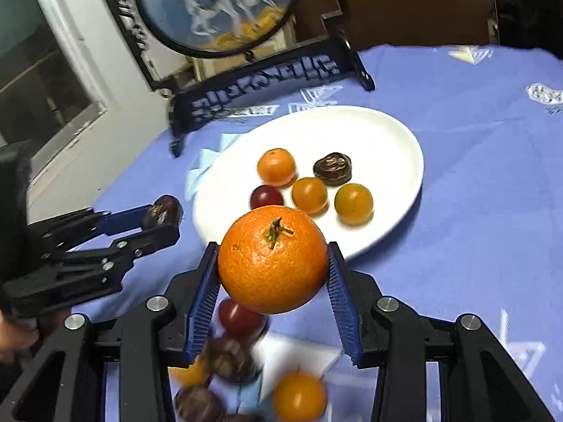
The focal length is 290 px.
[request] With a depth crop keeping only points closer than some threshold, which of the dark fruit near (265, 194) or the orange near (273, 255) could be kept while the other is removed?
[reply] the orange
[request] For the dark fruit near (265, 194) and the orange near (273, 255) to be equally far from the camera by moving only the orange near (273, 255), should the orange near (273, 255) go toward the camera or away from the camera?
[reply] away from the camera
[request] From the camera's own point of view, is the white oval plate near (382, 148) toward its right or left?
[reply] right
